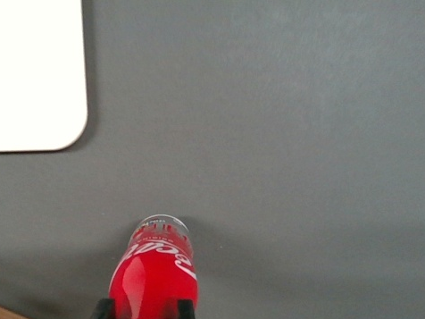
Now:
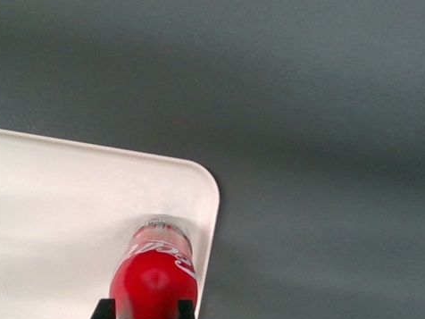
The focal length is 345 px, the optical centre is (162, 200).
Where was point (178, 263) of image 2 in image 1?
moved
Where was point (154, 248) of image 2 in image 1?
moved
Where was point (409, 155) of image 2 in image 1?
out of view
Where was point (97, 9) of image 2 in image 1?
out of view
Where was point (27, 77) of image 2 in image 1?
out of view
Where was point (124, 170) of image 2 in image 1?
out of view
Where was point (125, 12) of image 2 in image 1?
out of view
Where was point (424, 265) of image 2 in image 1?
out of view
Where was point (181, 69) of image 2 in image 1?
out of view
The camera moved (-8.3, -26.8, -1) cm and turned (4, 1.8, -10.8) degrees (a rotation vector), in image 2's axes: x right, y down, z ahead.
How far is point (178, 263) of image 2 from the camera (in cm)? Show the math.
Match in image 1: it moved, so can't triangulate
Depth ≈ 19.1 cm
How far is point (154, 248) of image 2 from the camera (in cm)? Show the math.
Match in image 1: it moved, so can't triangulate
Depth ≈ 20.3 cm
